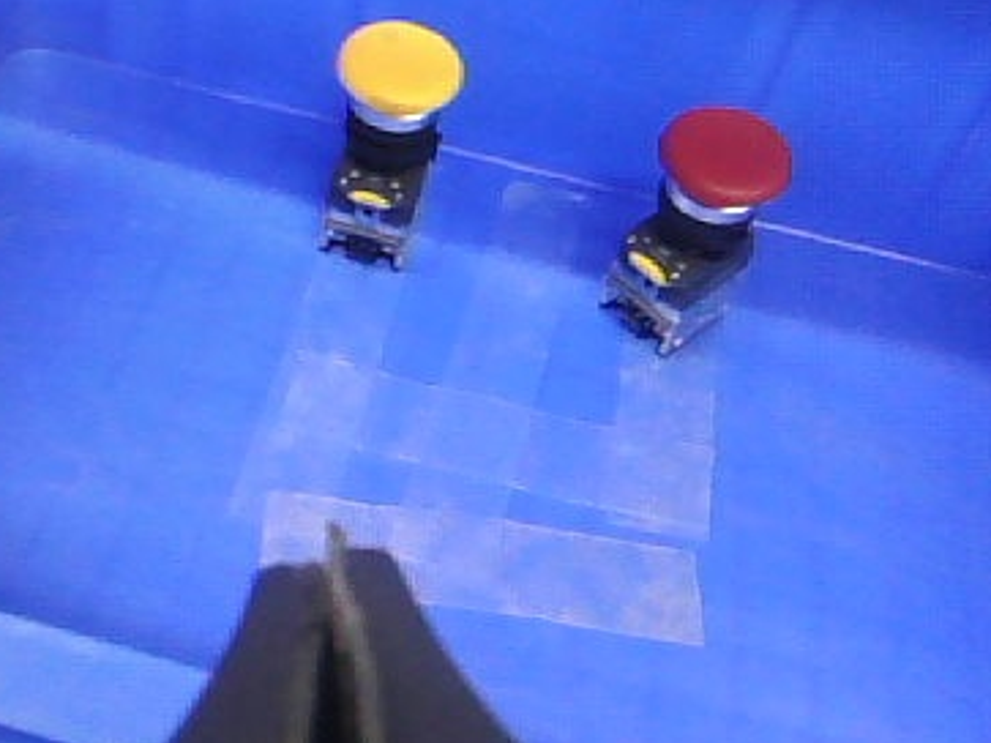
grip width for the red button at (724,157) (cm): 3.8
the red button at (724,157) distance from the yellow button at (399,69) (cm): 9.9
